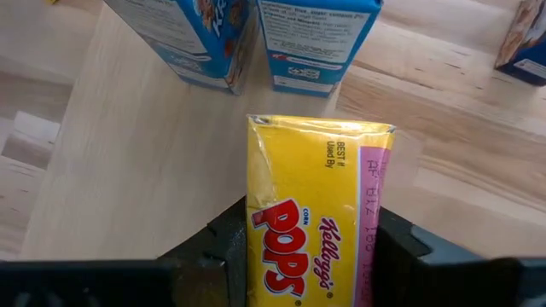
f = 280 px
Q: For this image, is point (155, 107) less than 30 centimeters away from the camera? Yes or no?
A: yes
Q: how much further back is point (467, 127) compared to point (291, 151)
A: approx. 17.2 centimeters
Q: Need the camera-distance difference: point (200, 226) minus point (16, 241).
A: approx. -4.9 centimeters
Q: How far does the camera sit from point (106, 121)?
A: approx. 20.8 centimeters
